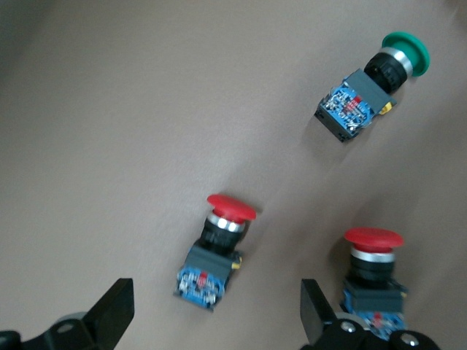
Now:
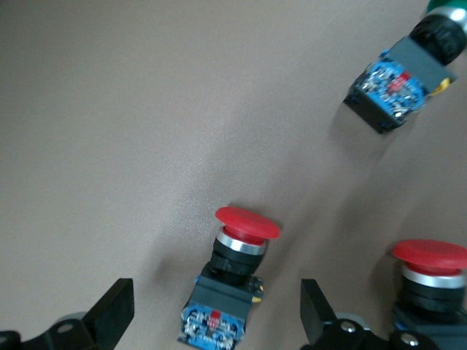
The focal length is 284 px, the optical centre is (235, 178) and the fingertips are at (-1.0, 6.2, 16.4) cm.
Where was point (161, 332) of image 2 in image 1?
[160, 290]
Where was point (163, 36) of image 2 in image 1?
[173, 54]
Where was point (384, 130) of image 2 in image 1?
[345, 140]
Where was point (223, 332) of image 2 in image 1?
[208, 289]
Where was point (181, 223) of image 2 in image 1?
[180, 206]
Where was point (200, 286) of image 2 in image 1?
[192, 254]
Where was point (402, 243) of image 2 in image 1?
[352, 229]
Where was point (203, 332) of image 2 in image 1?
[193, 289]
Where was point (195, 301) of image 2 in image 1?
[188, 265]
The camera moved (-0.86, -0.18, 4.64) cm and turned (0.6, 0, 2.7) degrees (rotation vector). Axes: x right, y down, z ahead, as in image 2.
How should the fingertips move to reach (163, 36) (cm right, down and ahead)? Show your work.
Match in image 1: (173, 54)
Lens distortion: small
Without the rotation = (173, 54) rotated by (-0.6, 0, -2.7) degrees = (168, 61)
Disparity in y = 61 - 36 = 25 px
Pixels from centre = 61 - 178 = -117 px
Depth = (focal length × move down - pixels from centre × move ahead) / disparity = (284 × (-0.18) - (-117) × 4.64) / 25 = (-51.12 - (-542.88)) / 25 = 491.76 / 25 = 19.7 cm
Right of the camera ≈ -5.0 cm
Down from the camera ≈ -10.0 cm
From the fingertips = (right, down, depth) - fingertips = (-5.0, -10.0, 19.7) - (-1.0, 6.2, 16.4) = (-4.0, -16.2, 3.3) cm
Would the fingertips close on that exact spot? no
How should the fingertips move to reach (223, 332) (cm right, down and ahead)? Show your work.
Match in image 1: (208, 289)
Lens distortion: small
Without the rotation = (208, 289) rotated by (-0.6, 0, -2.7) degrees = (213, 294)
Disparity in y = 294 - 332 = -38 px
Pixels from centre = 294 - 178 = 116 px
Depth = (focal length × move down - pixels from centre × move ahead) / disparity = (284 × (-0.18) - 116 × 4.64) / (-38) = (-51.12 - 538.24) / (-38) = -589.36 / (-38) = 15.5 cm
Right of the camera = (x - centre x) × depth / focal length = (223 - 235) × 15.5 / 284 = -0.7 cm
Down from the camera = (y - centre y) × depth / focal length = (332 - 178) × 15.5 / 284 = 8.4 cm
From the fingertips = (right, down, depth) - fingertips = (-0.7, 8.4, 15.5) - (-1.0, 6.2, 16.4) = (0.3, 2.2, -0.9) cm
Would the fingertips close on that exact spot? no
